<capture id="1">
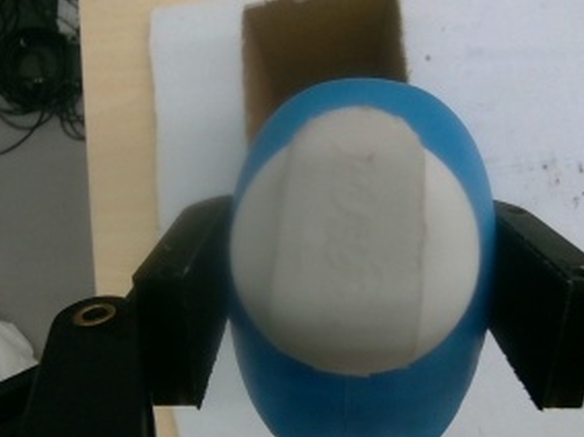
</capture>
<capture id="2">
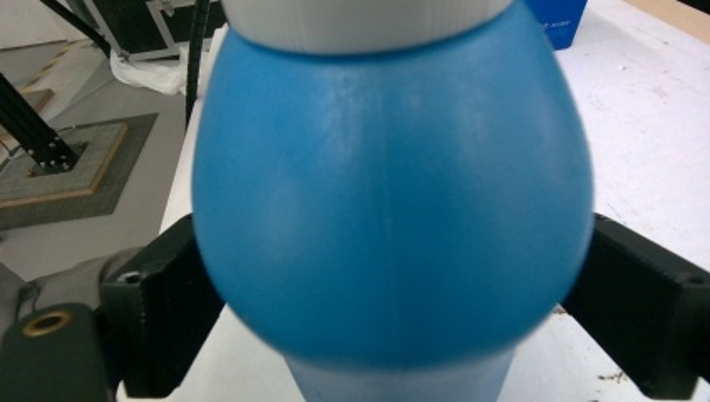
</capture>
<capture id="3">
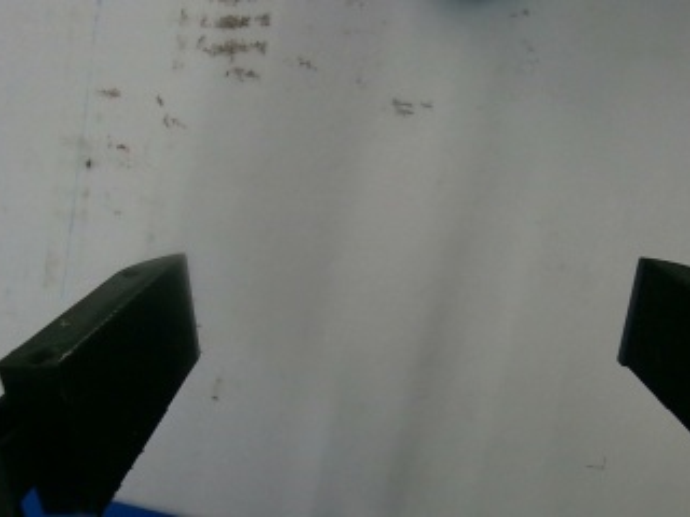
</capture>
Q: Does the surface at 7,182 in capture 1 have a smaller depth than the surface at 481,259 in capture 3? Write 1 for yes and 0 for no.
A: 0
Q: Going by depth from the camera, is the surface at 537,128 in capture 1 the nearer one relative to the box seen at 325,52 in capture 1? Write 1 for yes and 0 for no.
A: 0
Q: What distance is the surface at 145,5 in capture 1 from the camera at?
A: 48.5cm.
